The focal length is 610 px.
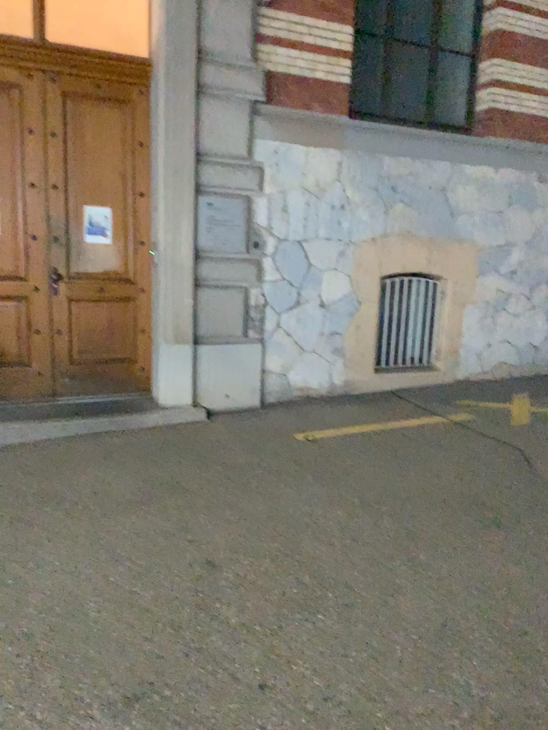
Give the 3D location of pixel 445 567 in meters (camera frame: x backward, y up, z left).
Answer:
(-2.99, -1.04, -0.85)

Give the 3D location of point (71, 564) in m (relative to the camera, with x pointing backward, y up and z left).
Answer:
(-2.95, -1.01, 0.98)

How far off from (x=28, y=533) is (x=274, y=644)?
158 cm

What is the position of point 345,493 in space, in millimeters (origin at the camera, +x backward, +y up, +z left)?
(-3816, -860, -457)

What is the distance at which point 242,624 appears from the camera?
2.52 m

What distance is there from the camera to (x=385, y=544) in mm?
3189

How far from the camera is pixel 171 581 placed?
111 inches

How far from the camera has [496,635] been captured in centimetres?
249

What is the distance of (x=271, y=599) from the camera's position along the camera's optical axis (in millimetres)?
2697

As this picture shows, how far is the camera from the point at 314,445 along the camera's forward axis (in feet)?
15.3

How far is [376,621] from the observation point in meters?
2.56

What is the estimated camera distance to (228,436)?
189 inches

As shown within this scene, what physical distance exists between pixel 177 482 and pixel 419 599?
1790mm

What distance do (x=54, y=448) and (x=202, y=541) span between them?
1883mm

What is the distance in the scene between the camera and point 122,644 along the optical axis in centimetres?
238

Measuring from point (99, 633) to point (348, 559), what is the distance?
1.24 m
